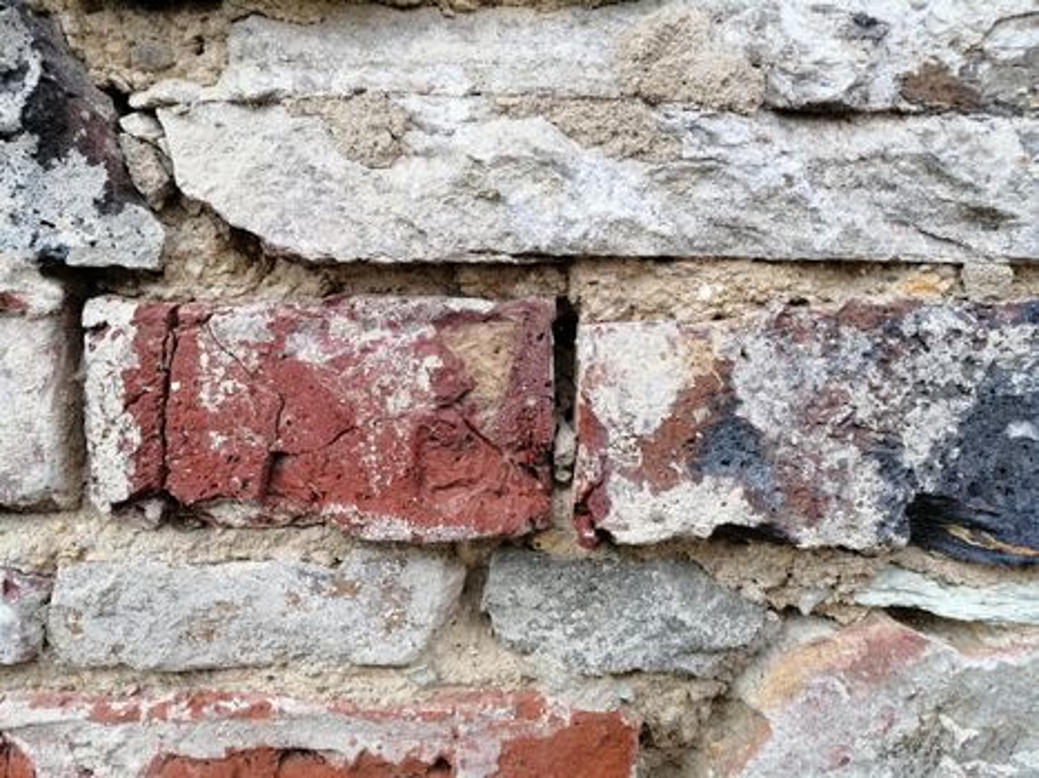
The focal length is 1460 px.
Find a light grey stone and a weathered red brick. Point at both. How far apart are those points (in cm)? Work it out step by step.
Light grey stone: pixel (252, 612), depth ~ 38.8 cm
Weathered red brick: pixel (325, 414), depth ~ 37.1 cm
Offset in the image plane ~ 5.7 cm
Depth offset = 38.8 - 37.1 = 1.7 cm
Total distance = sqrt(offset in the image plane**2 + depth offset**2) = sqrt(5.7**2 + 1.7**2) = 5.9 cm
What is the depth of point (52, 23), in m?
0.372
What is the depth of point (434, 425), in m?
0.370
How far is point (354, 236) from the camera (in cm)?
37.0
